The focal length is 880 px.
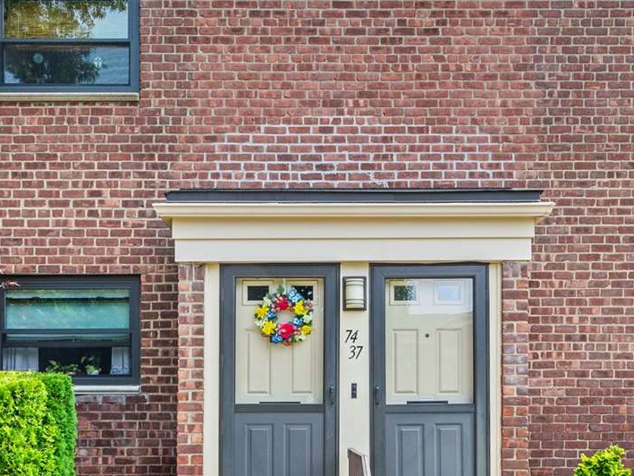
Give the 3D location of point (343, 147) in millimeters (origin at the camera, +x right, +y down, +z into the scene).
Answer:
(246, -869, 8376)

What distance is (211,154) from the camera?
832 cm

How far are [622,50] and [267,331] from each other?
14.2 feet

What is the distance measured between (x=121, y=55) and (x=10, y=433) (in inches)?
147

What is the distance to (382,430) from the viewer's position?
25.1 ft

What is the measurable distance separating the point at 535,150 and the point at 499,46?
3.49 feet

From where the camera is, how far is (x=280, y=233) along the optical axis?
7548mm

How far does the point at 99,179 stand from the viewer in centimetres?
823

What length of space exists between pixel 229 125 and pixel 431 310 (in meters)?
2.58

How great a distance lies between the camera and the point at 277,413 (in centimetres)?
761

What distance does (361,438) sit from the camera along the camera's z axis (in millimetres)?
7618

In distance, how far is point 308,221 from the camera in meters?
7.56

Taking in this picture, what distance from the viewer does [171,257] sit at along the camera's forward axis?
823 cm

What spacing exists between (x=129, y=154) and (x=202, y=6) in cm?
159

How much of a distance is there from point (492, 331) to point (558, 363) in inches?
43.8

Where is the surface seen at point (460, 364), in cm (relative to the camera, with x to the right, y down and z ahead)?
(125, 110, 775)

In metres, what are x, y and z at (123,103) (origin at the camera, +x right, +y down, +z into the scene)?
(-1.85, -1.29, 8.31)

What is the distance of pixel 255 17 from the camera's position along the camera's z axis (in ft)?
27.6
